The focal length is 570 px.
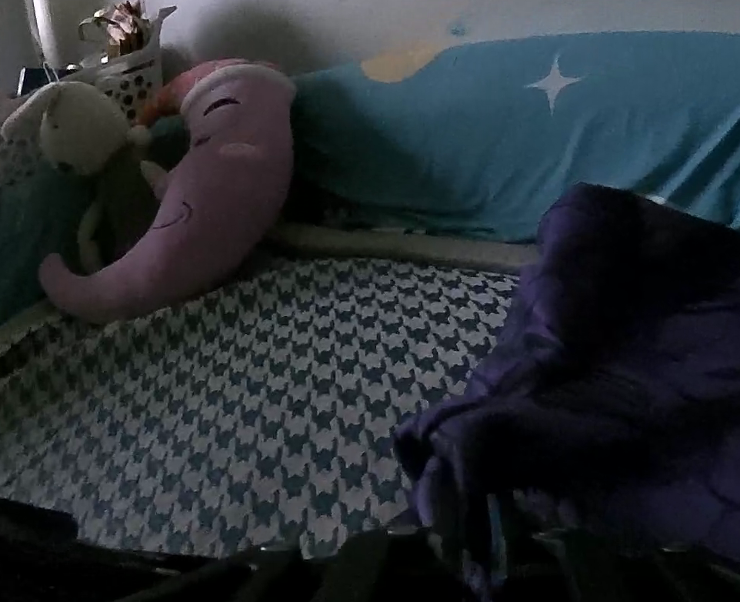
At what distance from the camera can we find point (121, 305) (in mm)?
495

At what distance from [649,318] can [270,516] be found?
20.3cm

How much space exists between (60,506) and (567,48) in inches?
19.02

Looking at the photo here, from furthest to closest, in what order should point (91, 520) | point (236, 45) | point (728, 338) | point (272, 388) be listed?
point (236, 45)
point (272, 388)
point (91, 520)
point (728, 338)

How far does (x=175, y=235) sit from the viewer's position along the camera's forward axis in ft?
1.587

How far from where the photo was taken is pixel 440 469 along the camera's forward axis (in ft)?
0.593

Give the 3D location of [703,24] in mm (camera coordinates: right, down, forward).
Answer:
(253, -234, 366)

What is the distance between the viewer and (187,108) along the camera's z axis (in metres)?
0.594

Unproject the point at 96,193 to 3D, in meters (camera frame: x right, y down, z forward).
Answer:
(-0.329, -0.133, 0.623)

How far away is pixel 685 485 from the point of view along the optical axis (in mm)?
160

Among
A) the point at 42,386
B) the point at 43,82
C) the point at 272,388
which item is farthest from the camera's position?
the point at 43,82

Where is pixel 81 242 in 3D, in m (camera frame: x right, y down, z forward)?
(-0.345, -0.077, 0.621)

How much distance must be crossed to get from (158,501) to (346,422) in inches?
4.74

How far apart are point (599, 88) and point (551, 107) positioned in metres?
0.042

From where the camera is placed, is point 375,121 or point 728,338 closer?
point 728,338

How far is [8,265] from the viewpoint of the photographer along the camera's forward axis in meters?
0.560

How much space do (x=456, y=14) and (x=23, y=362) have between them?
55.1cm

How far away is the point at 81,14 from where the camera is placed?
111.6cm

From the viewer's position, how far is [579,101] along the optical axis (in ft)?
1.279

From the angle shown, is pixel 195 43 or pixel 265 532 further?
pixel 195 43

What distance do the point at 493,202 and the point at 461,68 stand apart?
0.125 m

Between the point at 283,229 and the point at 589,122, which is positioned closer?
the point at 589,122

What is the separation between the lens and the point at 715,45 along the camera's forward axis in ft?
1.044
